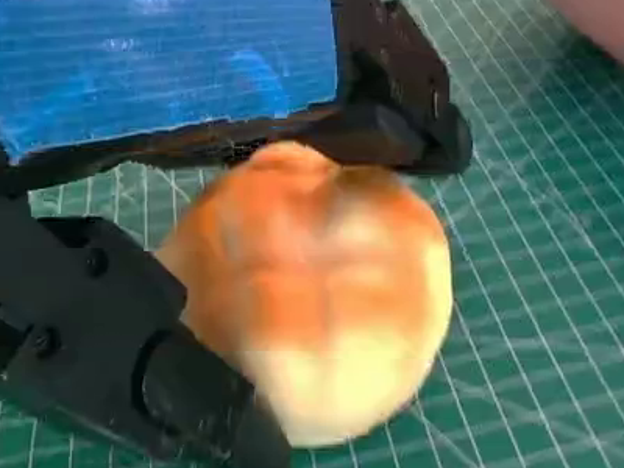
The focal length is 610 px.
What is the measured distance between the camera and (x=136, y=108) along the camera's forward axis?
0.065 metres

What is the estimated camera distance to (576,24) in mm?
218

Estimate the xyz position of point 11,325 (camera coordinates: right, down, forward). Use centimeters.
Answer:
(-3.5, 1.1, 7.4)

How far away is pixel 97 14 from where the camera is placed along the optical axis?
2.41 inches

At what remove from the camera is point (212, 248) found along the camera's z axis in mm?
134

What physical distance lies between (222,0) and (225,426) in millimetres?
62

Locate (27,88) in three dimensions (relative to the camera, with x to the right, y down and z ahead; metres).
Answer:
(-0.027, -0.014, 0.058)

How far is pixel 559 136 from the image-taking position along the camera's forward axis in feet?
0.702

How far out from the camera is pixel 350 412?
12.8 centimetres

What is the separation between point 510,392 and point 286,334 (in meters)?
0.066

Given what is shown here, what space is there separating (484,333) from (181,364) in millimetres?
100

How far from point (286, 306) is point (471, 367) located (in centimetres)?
6.1

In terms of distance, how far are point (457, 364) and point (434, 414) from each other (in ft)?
0.050

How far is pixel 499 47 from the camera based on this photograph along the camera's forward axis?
252 millimetres

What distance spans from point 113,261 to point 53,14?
0.036 m

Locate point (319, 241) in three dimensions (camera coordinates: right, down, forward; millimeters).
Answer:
(2, 1, 134)

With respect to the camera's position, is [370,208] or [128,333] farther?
[370,208]

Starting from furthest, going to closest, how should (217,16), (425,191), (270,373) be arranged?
(425,191) > (270,373) > (217,16)

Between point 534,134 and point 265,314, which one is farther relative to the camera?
point 534,134

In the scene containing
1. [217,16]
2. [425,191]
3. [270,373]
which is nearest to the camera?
[217,16]

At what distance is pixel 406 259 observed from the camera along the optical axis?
0.135 meters

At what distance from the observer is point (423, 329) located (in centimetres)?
13.3
